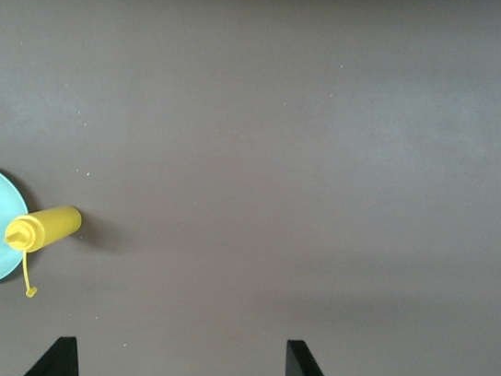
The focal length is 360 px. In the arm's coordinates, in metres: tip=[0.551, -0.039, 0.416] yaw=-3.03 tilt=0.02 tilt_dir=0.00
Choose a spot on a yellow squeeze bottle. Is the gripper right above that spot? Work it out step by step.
Yellow squeeze bottle: pixel (33, 230)
Going straight down, the gripper lands at: (203, 225)
Offset right in the picture ≈ -0.205 m
Offset up in the picture ≈ 0.016 m
Picture right, in the arm's axes = (cos(yaw), sin(yaw)) = (cos(-3.03), sin(-3.03)) = (-0.994, -0.111)
Picture up, in the arm's axes = (-sin(yaw), cos(yaw)) = (0.111, -0.994)
Move = offset right × picture right + offset up × picture up = -0.205 × (-0.994, -0.111) + 0.016 × (0.111, -0.994) = (0.206, 0.007) m
Target = tip + move = (0.551, -0.039) + (0.206, 0.007) = (0.757, -0.032) m
Length of the move = √(0.206² + 0.007²) = 0.206 m
Lined up (within 0.02 m)? 0.206 ≥ 0.02, so no
